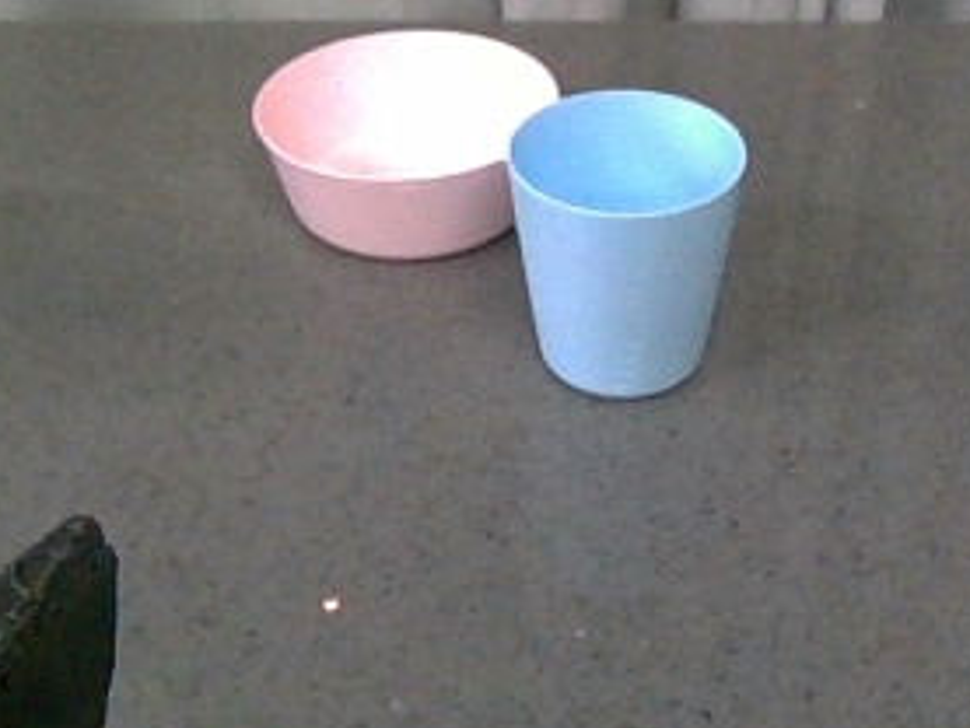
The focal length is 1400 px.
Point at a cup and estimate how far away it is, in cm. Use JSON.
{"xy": [621, 176], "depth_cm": 48.4}
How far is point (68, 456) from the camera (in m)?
0.445
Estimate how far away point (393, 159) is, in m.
0.598
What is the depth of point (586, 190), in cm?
48.3
